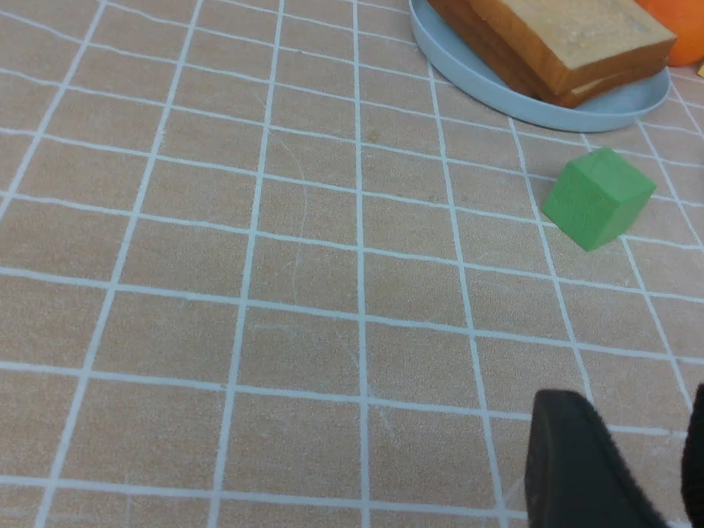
Between the point at 343,57 and the point at 583,254, the nearer to the camera turns out to be the point at 583,254.
Between the point at 468,212 and the point at 507,477, the nearer to the camera turns out to be the point at 507,477.
Between the point at 179,157 and the point at 610,509, the nearer to the camera turns out to be the point at 610,509.
A string stretched from the point at 343,57 to the point at 583,254 would measure 7.4 inches.
